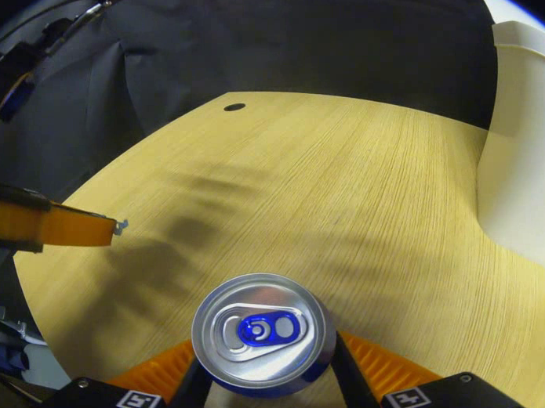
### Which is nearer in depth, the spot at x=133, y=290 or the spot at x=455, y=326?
spot at x=455, y=326

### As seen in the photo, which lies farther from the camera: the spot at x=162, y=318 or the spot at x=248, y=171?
spot at x=248, y=171

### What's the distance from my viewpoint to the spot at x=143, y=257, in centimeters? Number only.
28.6

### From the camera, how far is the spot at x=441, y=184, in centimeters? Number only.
28.5

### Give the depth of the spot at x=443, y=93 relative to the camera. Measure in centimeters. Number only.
36.5

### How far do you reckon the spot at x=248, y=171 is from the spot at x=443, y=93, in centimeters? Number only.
42.4

